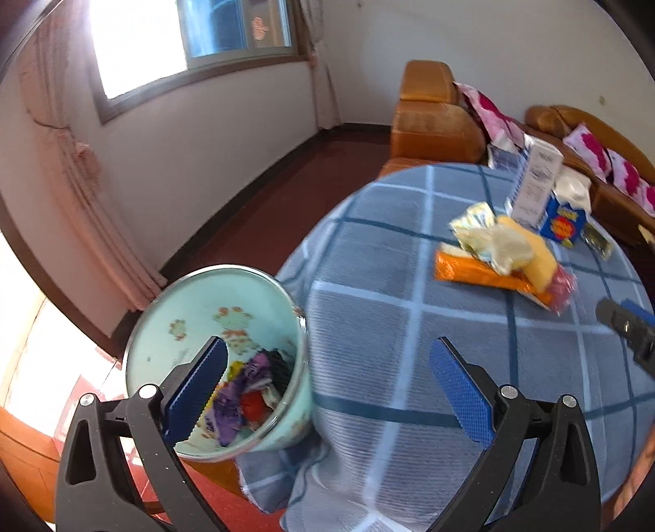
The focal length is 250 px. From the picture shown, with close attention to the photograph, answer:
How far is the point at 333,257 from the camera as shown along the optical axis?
26.8 centimetres

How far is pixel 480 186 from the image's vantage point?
36.5cm

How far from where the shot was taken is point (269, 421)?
0.162 meters

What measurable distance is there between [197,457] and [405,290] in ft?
0.809

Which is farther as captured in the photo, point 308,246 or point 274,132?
point 274,132

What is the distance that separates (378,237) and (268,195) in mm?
1528

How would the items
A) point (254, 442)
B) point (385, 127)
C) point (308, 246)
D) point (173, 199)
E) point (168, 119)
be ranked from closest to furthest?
1. point (254, 442)
2. point (308, 246)
3. point (168, 119)
4. point (173, 199)
5. point (385, 127)

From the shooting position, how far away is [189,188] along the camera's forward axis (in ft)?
3.655

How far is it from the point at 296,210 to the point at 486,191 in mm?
1251

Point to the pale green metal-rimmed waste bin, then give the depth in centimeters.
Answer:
(163, 323), 27.5 centimeters

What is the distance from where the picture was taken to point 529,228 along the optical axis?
0.291 metres

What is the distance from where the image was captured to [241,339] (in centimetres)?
37.8

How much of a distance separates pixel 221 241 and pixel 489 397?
1.468 metres

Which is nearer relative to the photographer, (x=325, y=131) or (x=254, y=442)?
(x=254, y=442)

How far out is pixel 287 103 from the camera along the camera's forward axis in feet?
5.442

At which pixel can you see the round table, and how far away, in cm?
(409,368), 18.0 cm

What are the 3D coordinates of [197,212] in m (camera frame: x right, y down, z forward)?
(-0.702, -0.305, 1.213)

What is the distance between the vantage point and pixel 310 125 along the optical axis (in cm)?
206.4

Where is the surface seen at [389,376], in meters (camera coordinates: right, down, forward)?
(0.047, 0.082, 0.177)
